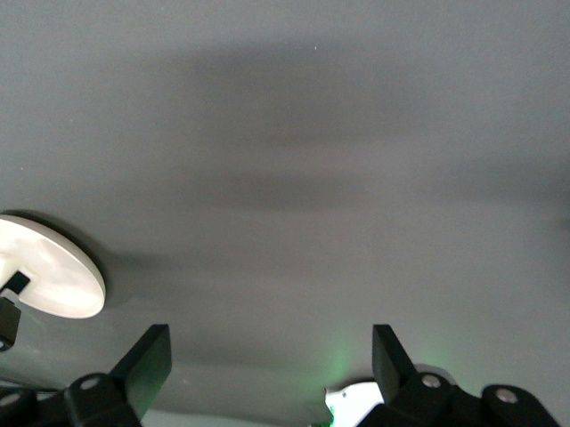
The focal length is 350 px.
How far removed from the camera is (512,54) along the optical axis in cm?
22.7

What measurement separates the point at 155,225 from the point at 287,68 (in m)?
0.240

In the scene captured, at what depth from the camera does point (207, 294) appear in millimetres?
465

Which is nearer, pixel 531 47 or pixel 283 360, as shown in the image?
pixel 531 47

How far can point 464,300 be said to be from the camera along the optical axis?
1.252 feet

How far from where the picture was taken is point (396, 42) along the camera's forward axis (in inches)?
9.24

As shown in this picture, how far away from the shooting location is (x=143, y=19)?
256mm

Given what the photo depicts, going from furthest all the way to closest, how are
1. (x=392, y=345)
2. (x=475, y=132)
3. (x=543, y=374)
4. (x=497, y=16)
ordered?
1. (x=543, y=374)
2. (x=475, y=132)
3. (x=497, y=16)
4. (x=392, y=345)

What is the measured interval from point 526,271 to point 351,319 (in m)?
0.202

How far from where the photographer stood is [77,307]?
0.520m

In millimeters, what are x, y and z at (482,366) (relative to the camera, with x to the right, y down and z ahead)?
(260, 204, 456)

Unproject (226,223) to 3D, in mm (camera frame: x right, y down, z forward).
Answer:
(-66, 10, 374)

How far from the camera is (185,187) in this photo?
0.353 meters

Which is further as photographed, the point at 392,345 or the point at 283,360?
the point at 283,360

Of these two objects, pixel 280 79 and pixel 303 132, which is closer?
pixel 280 79

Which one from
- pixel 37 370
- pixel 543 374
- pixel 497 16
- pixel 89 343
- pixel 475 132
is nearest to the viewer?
pixel 497 16

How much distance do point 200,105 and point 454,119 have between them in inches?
8.03

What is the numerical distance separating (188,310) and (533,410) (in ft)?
1.542

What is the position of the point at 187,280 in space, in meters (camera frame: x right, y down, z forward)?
(-0.132, 0.087, 0.453)

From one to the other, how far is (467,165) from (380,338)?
0.205m

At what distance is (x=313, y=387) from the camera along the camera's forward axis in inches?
23.01

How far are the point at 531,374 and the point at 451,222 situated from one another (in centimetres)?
29.2

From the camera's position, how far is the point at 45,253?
1.533ft
